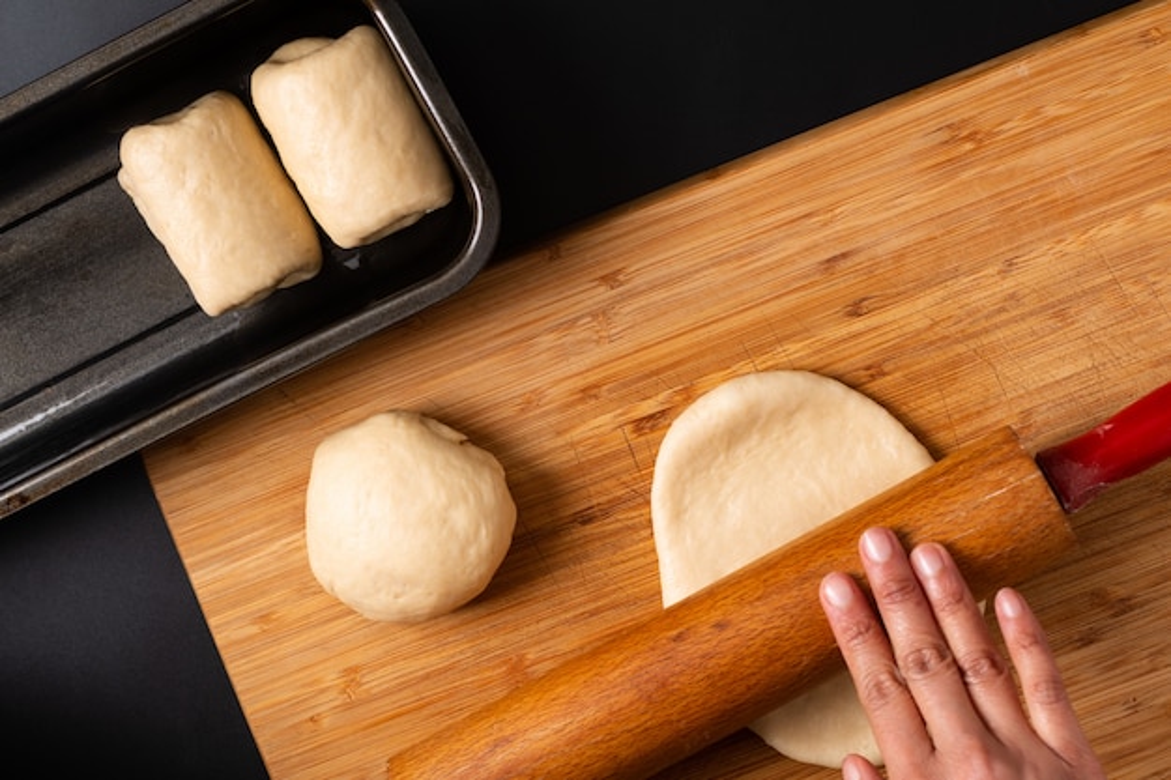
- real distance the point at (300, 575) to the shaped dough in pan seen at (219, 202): 16 cm
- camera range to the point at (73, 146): 76 cm
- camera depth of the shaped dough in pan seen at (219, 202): 73 cm
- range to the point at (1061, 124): 77 cm
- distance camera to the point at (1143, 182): 77 cm
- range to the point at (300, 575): 77 cm
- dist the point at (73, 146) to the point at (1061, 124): 41 cm
